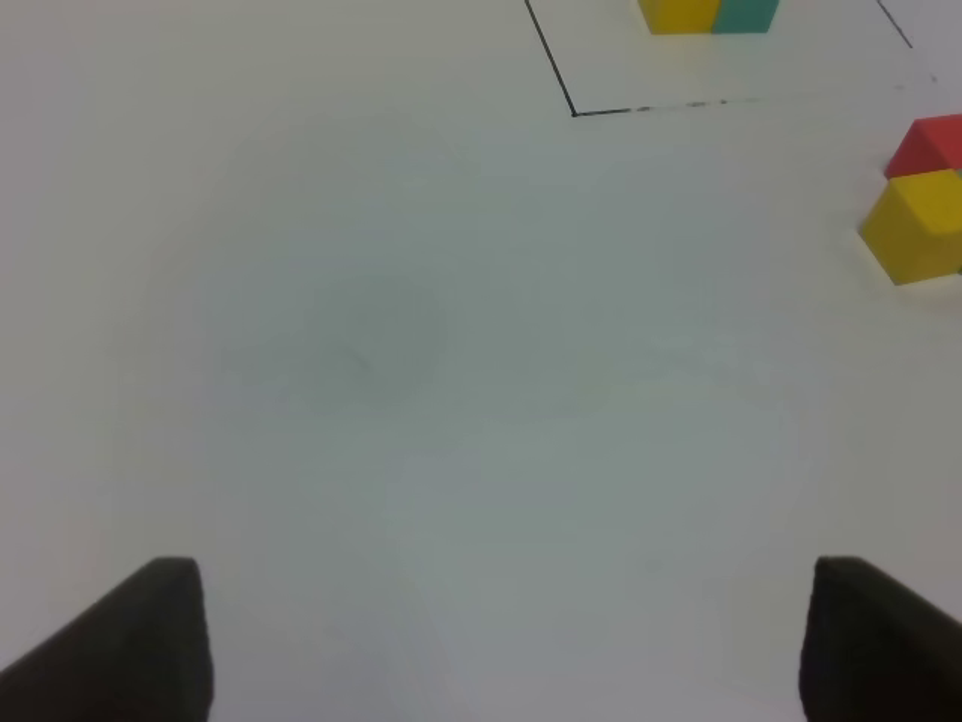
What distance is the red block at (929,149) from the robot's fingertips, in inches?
17.0 in
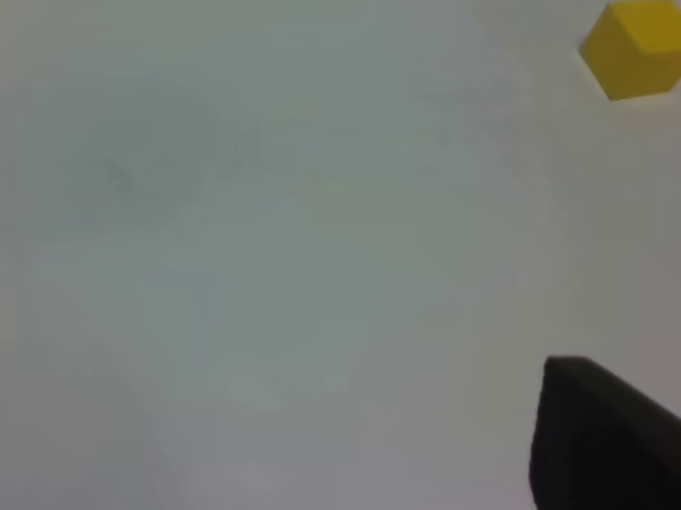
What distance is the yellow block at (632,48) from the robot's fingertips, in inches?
15.2 in
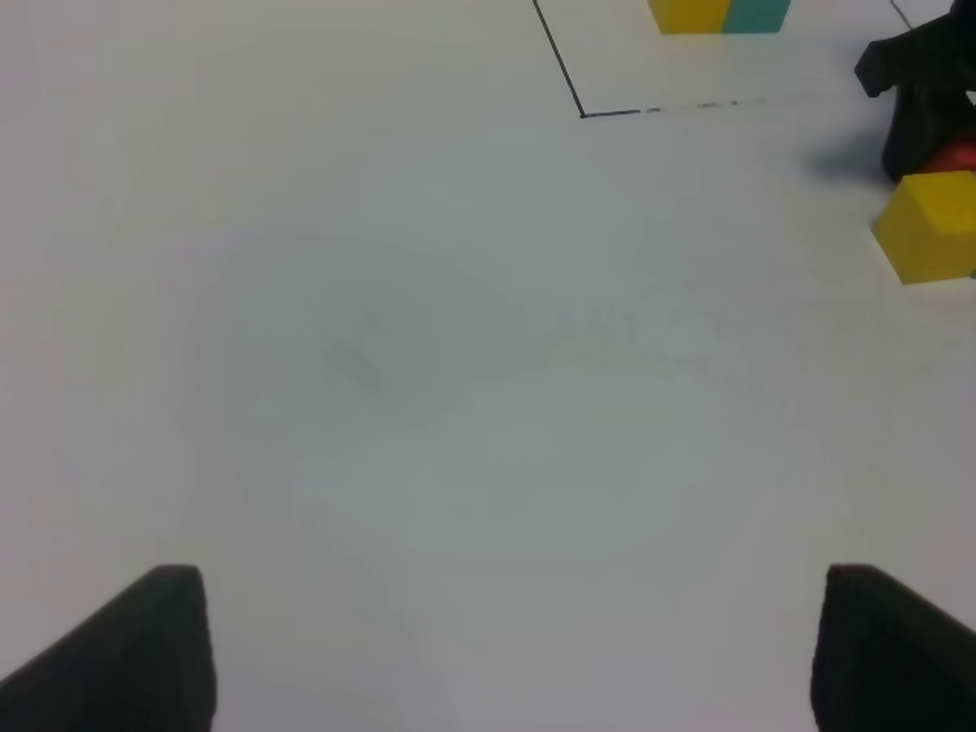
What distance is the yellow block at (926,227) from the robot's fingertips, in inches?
15.2 in
